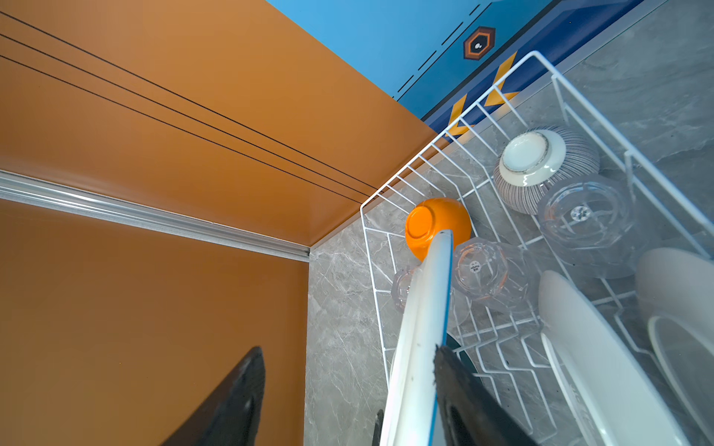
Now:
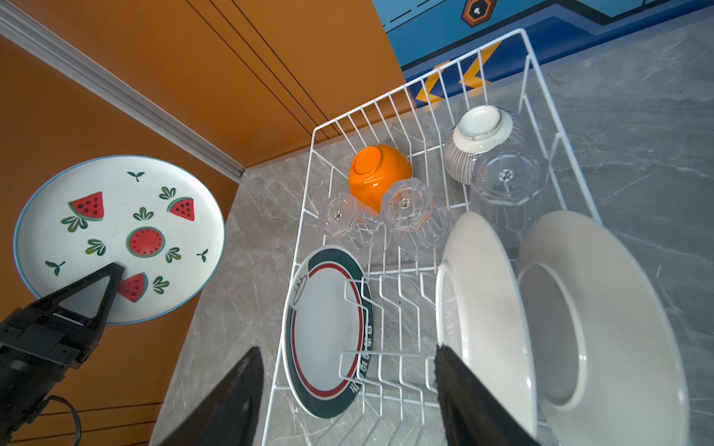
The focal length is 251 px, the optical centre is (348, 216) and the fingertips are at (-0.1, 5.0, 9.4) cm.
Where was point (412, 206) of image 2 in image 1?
[483, 267]
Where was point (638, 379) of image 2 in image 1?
out of view
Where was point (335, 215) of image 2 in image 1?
[406, 287]
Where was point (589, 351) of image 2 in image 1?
out of view
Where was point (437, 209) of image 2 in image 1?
[512, 261]
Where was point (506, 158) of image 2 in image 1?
[573, 192]
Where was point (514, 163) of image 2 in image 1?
[586, 197]
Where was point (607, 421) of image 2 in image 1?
out of view
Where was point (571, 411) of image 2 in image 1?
out of view
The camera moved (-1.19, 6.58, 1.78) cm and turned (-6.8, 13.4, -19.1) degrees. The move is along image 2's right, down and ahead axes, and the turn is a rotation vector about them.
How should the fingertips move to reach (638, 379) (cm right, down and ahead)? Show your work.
In image 1: out of view, so can't triangulate
Depth: about 12.8 cm
Right of the camera: about 14.8 cm
Down from the camera: about 7.8 cm
Offset = (right, down, depth) - fingertips = (14.8, 7.8, 12.8) - (-0.1, 5.0, 9.4) = (14.9, 2.8, 3.4) cm
Between the fingers? no
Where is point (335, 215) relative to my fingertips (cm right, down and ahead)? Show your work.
In image 1: (406, 287)
Lens distortion: small, but non-square pixels can throw off triangulation
Depth: about 35.3 cm
Right of the camera = (x - centre x) * depth / focal length = (335 - 348) * 35.3 / 251 = -1.8 cm
Down from the camera = (y - centre y) * depth / focal length = (215 - 216) * 35.3 / 251 = -0.1 cm
Offset = (right, down, depth) - fingertips = (-1.8, -0.1, 35.3) - (-0.1, 5.0, 9.4) = (-1.7, -5.1, 25.9) cm
Between the fingers? no
